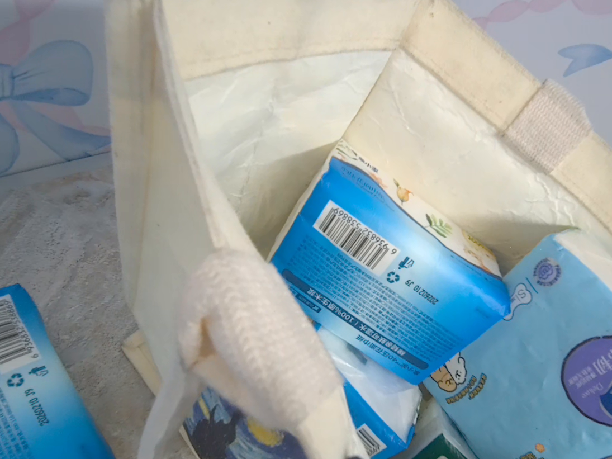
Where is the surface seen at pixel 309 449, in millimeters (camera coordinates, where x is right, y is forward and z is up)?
(1, 72, -41)

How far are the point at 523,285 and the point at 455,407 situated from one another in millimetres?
91

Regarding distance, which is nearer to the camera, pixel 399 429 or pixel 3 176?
pixel 399 429

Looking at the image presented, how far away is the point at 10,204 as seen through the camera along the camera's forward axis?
0.352m

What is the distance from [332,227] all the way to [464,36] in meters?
0.117

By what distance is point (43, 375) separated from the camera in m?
0.236

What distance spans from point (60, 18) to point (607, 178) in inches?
15.82

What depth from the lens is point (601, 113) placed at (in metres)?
0.448

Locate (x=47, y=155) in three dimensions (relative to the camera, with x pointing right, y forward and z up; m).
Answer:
(-0.246, 0.396, 0.064)

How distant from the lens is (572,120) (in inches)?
8.09

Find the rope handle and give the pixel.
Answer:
[254, 318]

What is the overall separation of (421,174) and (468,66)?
0.063 meters

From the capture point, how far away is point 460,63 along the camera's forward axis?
0.665ft

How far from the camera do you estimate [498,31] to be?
51.0 centimetres

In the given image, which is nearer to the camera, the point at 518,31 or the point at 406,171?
the point at 406,171

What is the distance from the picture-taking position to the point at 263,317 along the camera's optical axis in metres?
0.078

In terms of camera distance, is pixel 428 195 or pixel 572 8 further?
pixel 572 8

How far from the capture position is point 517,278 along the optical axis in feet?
0.708
